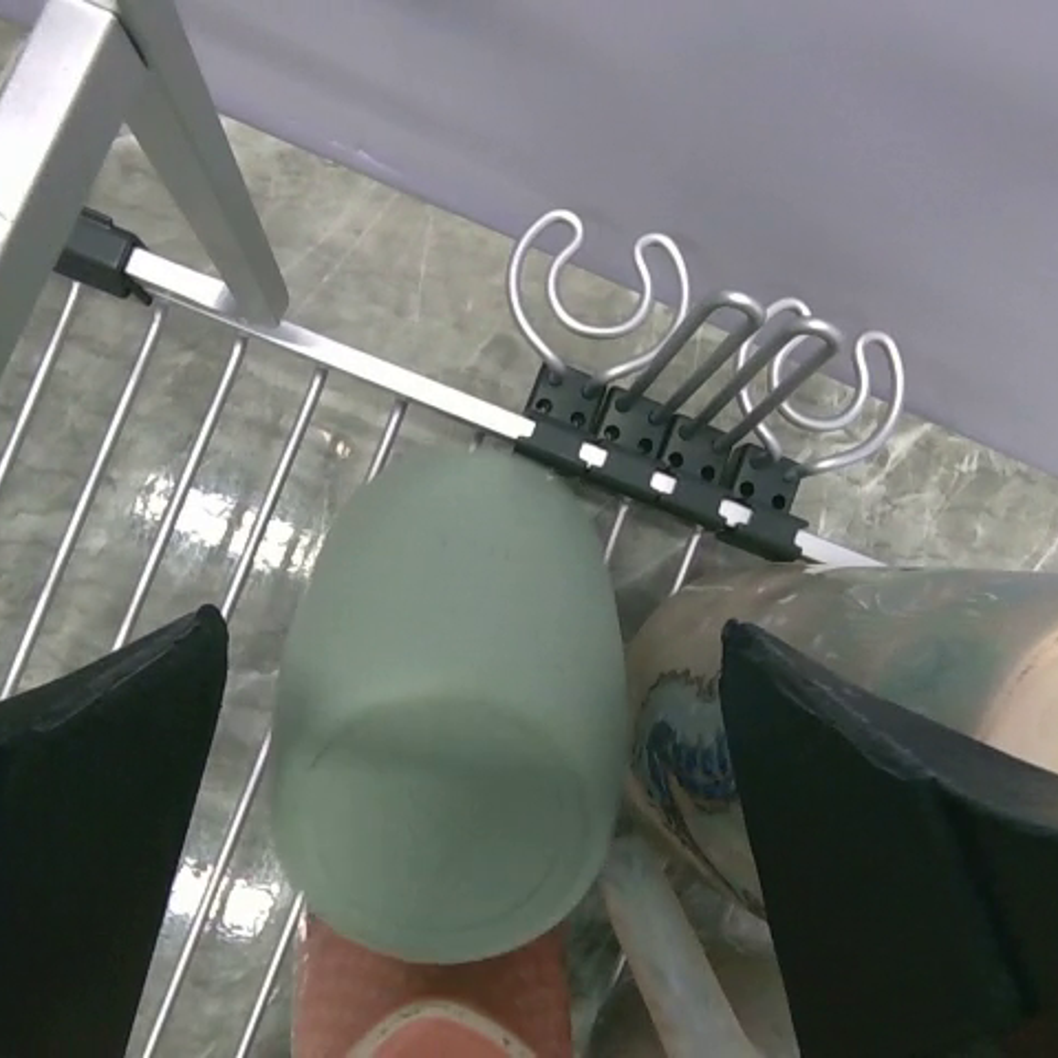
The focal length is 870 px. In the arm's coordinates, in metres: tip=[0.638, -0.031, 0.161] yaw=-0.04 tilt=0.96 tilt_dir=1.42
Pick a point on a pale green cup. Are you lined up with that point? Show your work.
Pale green cup: pixel (444, 750)
Going straight down, the gripper lands at: (472, 636)
Gap right in the picture ≈ -0.006 m
Gap up in the picture ≈ -0.017 m
Picture right, in the arm's axes = (cos(yaw), sin(yaw)) = (cos(-0.04), sin(-0.04)) = (0.999, -0.040)
Picture up, in the arm's axes = (-sin(yaw), cos(yaw)) = (0.040, 0.999)
Move = gap right · picture right + gap up · picture up = -0.006 · (0.999, -0.040) + (-0.017) · (0.040, 0.999) = (-0.007, -0.017) m
Target = tip + move = (0.638, -0.031) + (-0.007, -0.017) = (0.631, -0.048) m
Distance to move = √((-0.007)² + (-0.017)²) = 0.018 m
Lined up (within 0.02 m)? 0.018 < 0.02, so yes
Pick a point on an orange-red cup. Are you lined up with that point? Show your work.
Orange-red cup: pixel (382, 981)
Going straight down, the gripper lands at: (472, 636)
Gap right in the picture ≈ -0.014 m
Gap up in the picture ≈ -0.067 m
Picture right, in the arm's axes = (cos(yaw), sin(yaw)) = (cos(-0.04), sin(-0.04)) = (0.999, -0.040)
Picture up, in the arm's axes = (-sin(yaw), cos(yaw)) = (0.040, 0.999)
Move = gap right · picture right + gap up · picture up = -0.014 · (0.999, -0.040) + (-0.067) · (0.040, 0.999) = (-0.017, -0.066) m
Target = tip + move = (0.638, -0.031) + (-0.017, -0.066) = (0.621, -0.097) m
Distance to move = √((-0.017)² + (-0.066)²) = 0.068 m
Lined up (within 0.02 m)? 0.068 ≥ 0.02, so no
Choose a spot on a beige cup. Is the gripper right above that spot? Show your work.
Beige cup: pixel (1039, 682)
Going straight down, the gripper lands at: (472, 636)
Gap right in the picture ≈ 0.071 m
Gap up in the picture ≈ -0.004 m
Picture right, in the arm's axes = (cos(yaw), sin(yaw)) = (cos(-0.04), sin(-0.04)) = (0.999, -0.040)
Picture up, in the arm's axes = (-sin(yaw), cos(yaw)) = (0.040, 0.999)
Move = gap right · picture right + gap up · picture up = 0.071 · (0.999, -0.040) + (-0.004) · (0.040, 0.999) = (0.071, -0.007) m
Target = tip + move = (0.638, -0.031) + (0.071, -0.007) = (0.709, -0.038) m
Distance to move = √(0.071² + (-0.007)²) = 0.071 m
Lined up (within 0.02 m)? 0.071 ≥ 0.02, so no
